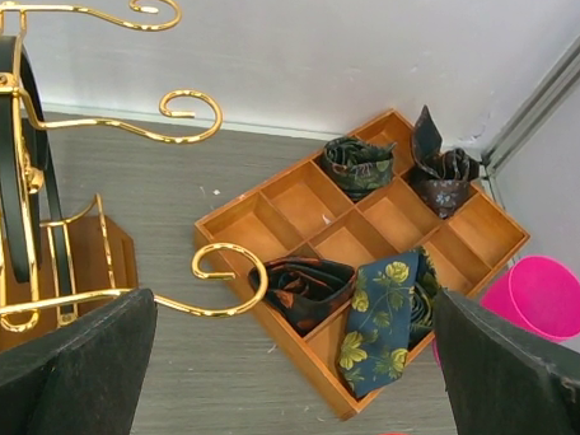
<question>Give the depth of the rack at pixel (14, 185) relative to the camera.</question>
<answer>26.4 cm</answer>
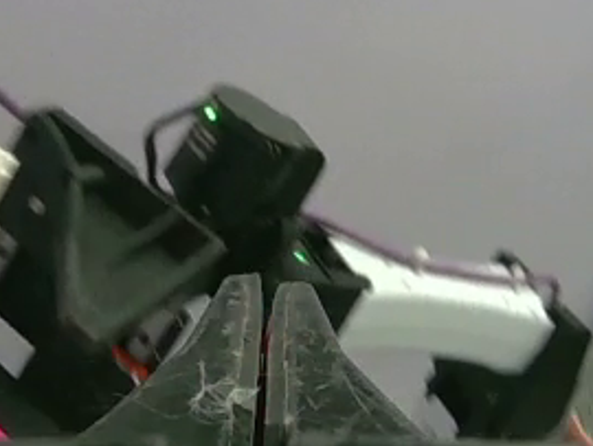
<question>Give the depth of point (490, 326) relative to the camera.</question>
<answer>58.3 cm</answer>
